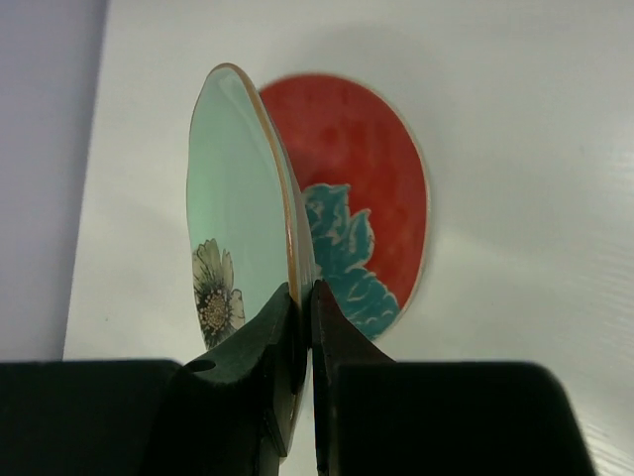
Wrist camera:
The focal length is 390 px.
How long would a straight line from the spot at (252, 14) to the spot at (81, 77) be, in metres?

0.300 m

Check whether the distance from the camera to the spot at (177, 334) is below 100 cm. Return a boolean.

true

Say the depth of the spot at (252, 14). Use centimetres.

34.2 cm

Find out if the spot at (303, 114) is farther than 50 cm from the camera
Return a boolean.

false

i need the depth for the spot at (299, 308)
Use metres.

0.119 m

